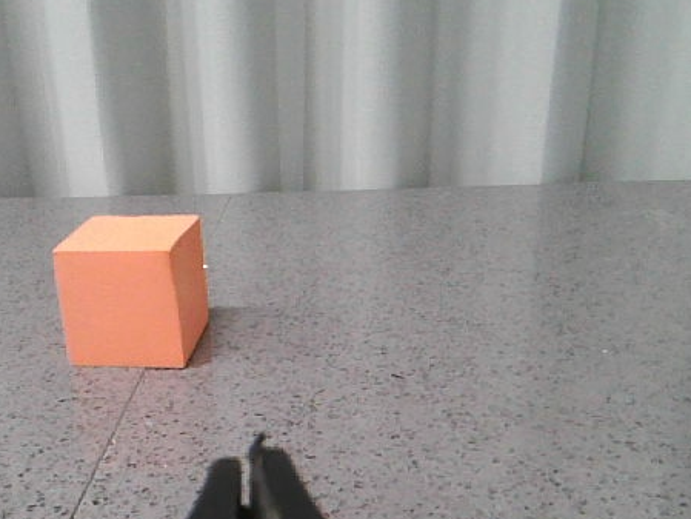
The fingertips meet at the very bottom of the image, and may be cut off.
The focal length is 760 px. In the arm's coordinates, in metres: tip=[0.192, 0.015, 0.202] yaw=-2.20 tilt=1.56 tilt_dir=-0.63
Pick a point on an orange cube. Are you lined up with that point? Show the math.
Orange cube: pixel (130, 288)
Where the gripper would land if lowered straight down: below the image
Gap right in the image: about -0.060 m
Gap up in the image: about 0.245 m
Image right, in the arm's axes = (cos(yaw), sin(yaw)) = (cos(-2.20), sin(-2.20)) = (-0.589, -0.808)
Image up, in the arm's axes = (-sin(yaw), cos(yaw)) = (0.808, -0.589)
Move = gap right * image right + gap up * image up = -0.060 * (-0.589, -0.808) + 0.245 * (0.808, -0.589) = (0.233, -0.096) m
Goal = tip + move = (0.192, 0.015) + (0.233, -0.096) = (0.425, -0.081) m
Distance to move = sqrt(0.233^2 + (-0.096)^2) = 0.252 m
Lined up (within 0.02 m)? 0.252 >= 0.02, so no
